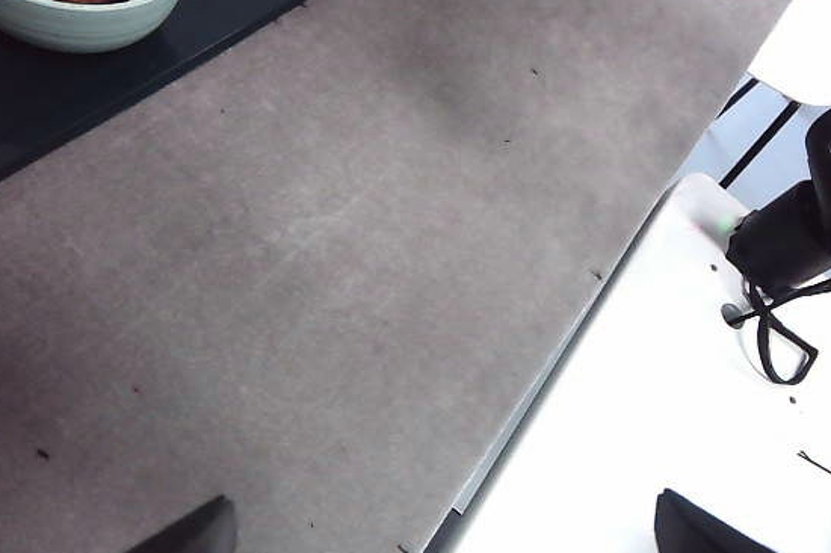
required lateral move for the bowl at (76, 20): left
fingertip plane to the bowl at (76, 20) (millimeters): 223
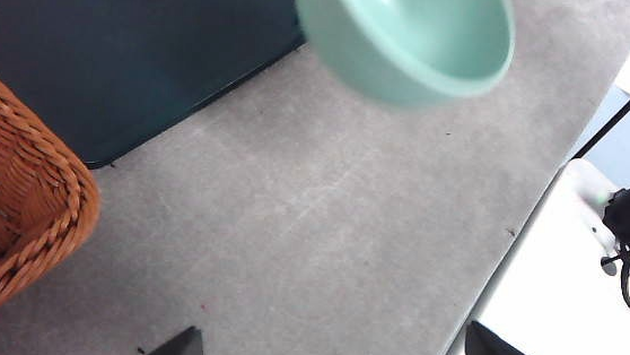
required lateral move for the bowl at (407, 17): right
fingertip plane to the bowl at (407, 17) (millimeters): 288
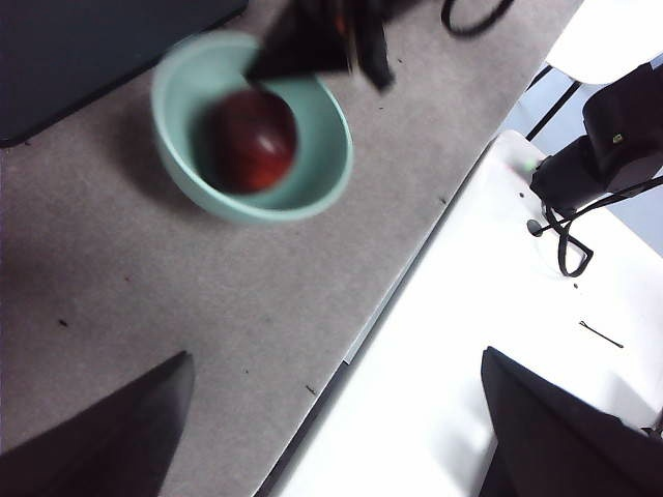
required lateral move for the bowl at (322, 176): left
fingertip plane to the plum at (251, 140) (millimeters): 201
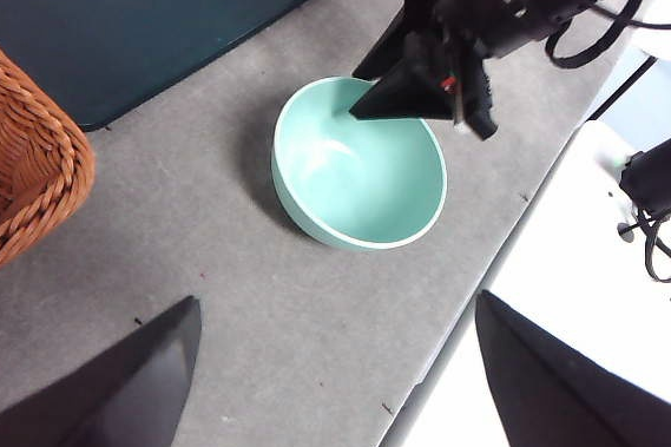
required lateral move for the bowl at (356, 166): right
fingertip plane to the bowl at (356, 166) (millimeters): 270
